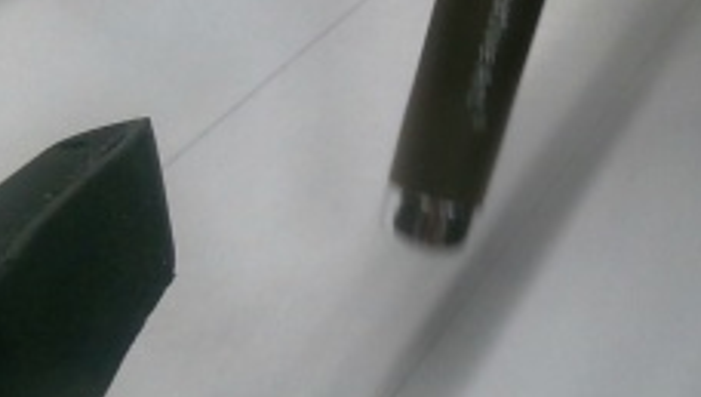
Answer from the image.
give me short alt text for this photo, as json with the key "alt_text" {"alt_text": "a dark rod with a shiny tip above a pale surface, with a dark angular shape at the left edge"}
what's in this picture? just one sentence a blurry close-up of a dark, pen-like rod with a shiny end casting a soft shadow on a whitish surface, with what looks like a dark gripper finger poking in from the left.
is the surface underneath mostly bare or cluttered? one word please bare
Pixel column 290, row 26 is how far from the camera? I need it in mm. 231
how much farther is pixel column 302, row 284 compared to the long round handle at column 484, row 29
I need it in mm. 73
